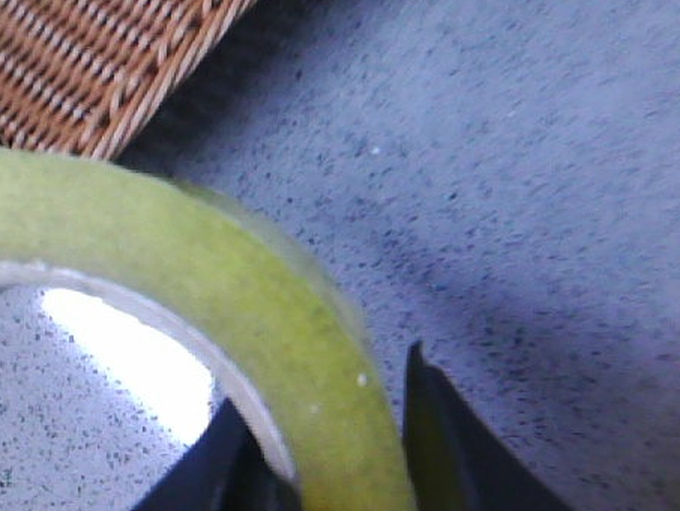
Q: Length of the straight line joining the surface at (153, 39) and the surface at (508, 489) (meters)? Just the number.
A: 0.258
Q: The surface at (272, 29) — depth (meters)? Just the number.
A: 0.310
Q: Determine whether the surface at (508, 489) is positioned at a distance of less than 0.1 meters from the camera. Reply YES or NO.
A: YES
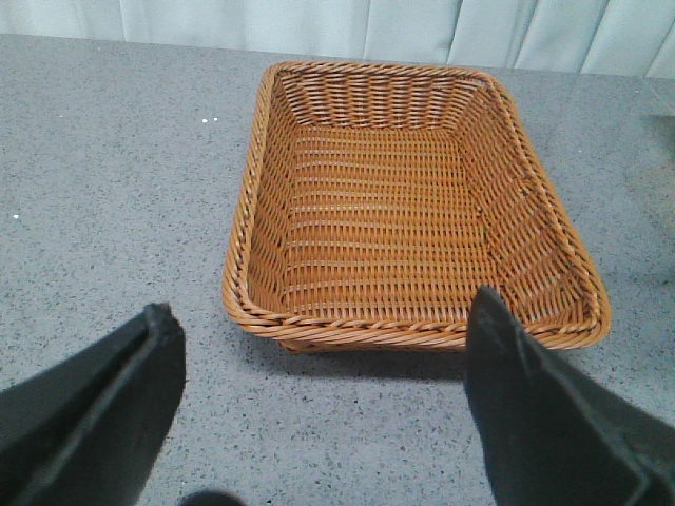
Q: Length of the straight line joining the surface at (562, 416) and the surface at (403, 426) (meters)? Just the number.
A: 0.262
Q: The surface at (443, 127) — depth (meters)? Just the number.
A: 0.558
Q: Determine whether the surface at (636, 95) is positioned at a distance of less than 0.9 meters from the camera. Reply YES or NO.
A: YES
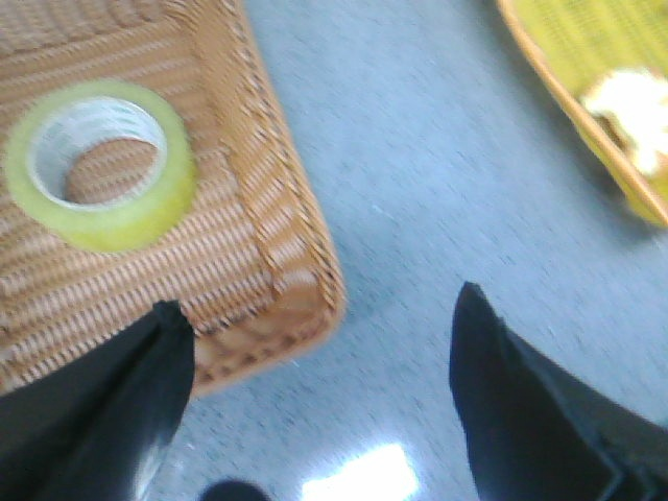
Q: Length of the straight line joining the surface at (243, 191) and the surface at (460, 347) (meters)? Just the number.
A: 0.281
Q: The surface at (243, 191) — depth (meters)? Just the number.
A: 0.374
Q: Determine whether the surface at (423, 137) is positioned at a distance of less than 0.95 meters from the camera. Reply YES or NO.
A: YES
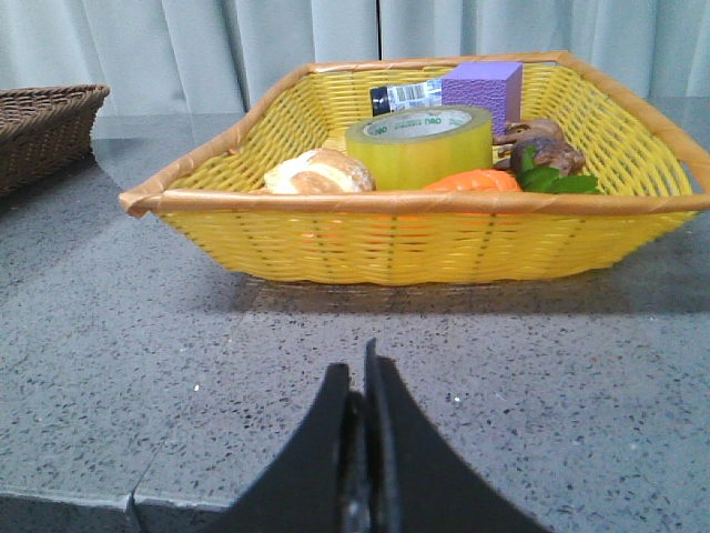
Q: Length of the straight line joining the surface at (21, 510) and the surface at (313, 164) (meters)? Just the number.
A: 0.233
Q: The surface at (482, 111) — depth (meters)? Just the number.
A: 0.421
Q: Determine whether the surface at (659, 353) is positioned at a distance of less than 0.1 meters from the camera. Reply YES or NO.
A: NO
